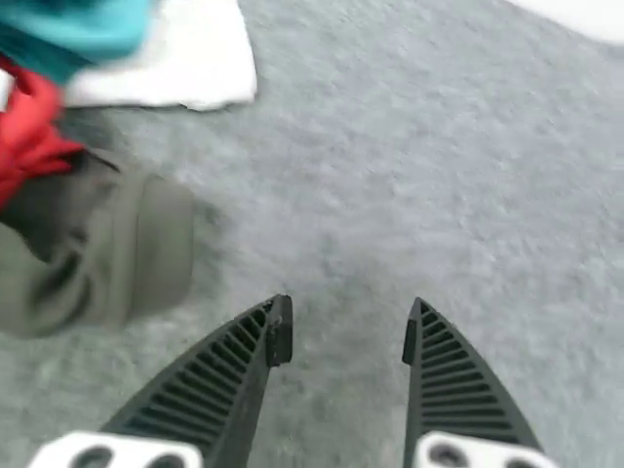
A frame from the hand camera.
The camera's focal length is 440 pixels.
Report the depth value at the point at (447, 445). In centimeters, please. Round it.
Answer:
7cm.
What's the camera's distance to the point at (144, 360)? In centimeters, please. Round it.
Answer:
17cm.
From this vantage point, how far off is the point at (503, 396)? In centimeters, please. Round it.
Answer:
9cm.
As seen in the photo, which lies farther from the camera: the point at (537, 63) or the point at (206, 366)?
Answer:
The point at (537, 63).
Say whether the point at (74, 156) sits closer to the lens than the point at (166, 236) does. (yes/no)
Answer:
No.
Estimate, in the real 3D scene, the distance from the point at (503, 396) to the point at (537, 63). In centimeters, please. Round it.
Answer:
38cm.
